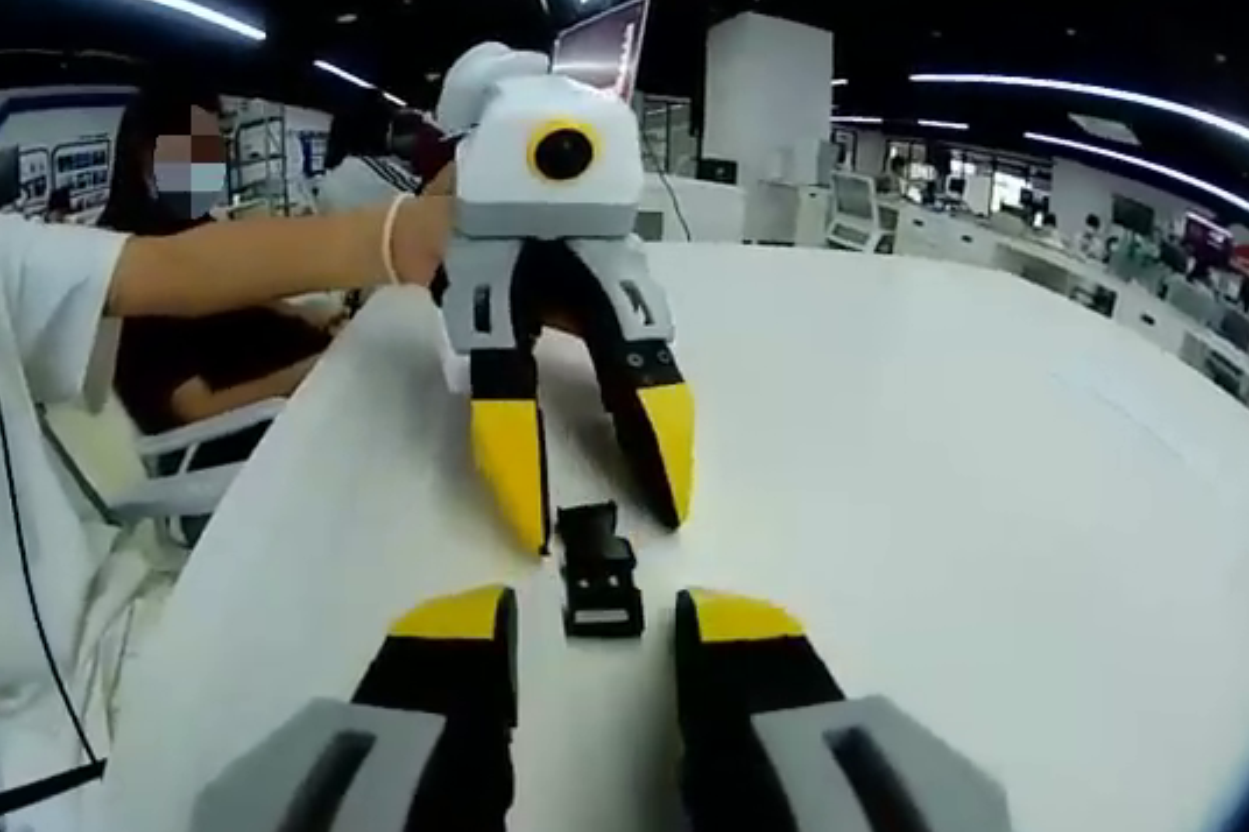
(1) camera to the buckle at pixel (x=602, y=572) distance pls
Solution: 13 centimeters.
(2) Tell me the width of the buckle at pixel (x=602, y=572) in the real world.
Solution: My estimate is 2 centimeters.
